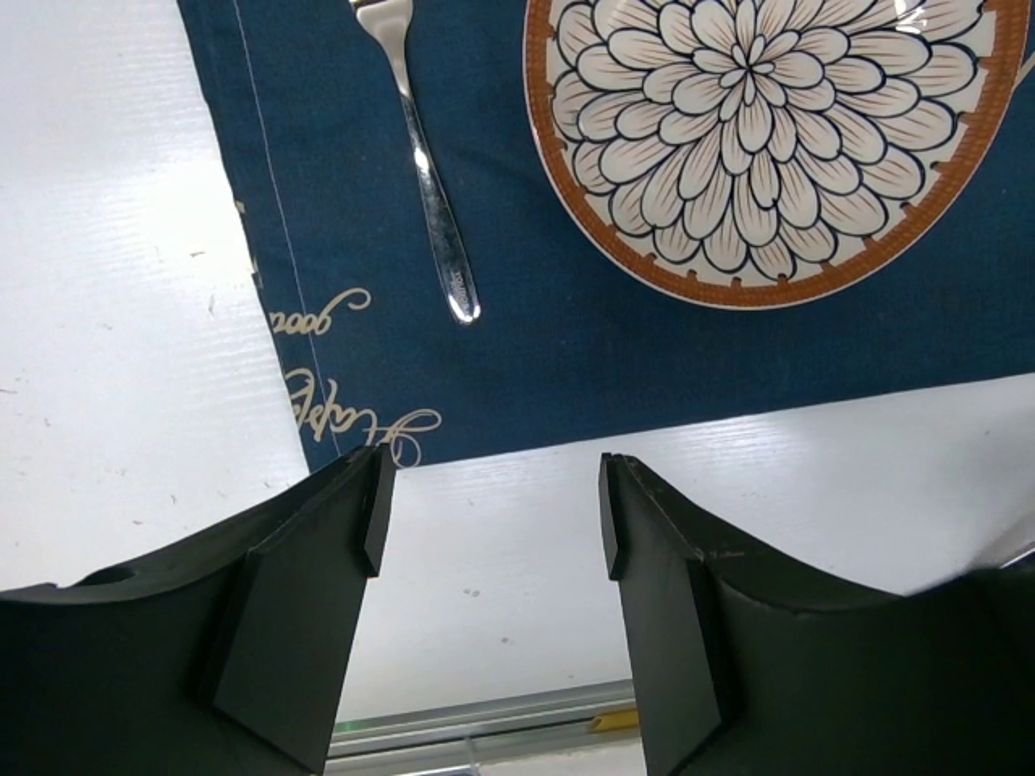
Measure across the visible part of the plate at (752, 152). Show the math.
Real size ~ 19.1 cm
Opposite edges: (540, 154), (984, 154)
Size in the image = 984 - 540 = 444 px
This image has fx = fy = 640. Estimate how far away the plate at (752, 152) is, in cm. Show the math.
Distance = focal length * real size / size in the image = 640 * 19.1 / 444 = 27.5 cm
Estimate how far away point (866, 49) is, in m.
0.280
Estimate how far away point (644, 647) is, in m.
0.109
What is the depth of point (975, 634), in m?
0.034
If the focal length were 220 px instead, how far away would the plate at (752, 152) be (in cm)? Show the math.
Distance = focal length * real size / size in the image = 220 * 19.1 / 444 = 9.5 cm
